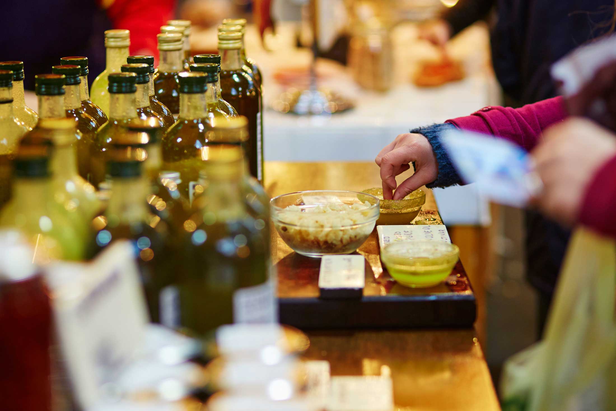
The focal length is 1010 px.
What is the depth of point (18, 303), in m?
0.941
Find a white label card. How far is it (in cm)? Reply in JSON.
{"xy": [411, 233], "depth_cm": 145.8}
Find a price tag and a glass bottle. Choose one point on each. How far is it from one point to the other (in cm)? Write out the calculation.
Price tag: pixel (98, 318), depth ~ 96.9 cm
Glass bottle: pixel (224, 253), depth ~ 104.4 cm
Offset in the image plane ~ 12.9 cm
Depth offset = 104.4 - 96.9 = 7.5 cm
Straight-line distance = sqrt(offset in the image plane**2 + depth offset**2) = sqrt(12.9**2 + 7.5**2) = 14.9 cm
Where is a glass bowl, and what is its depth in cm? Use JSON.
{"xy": [324, 221], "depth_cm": 140.3}
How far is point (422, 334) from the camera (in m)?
1.285
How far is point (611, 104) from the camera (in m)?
1.101
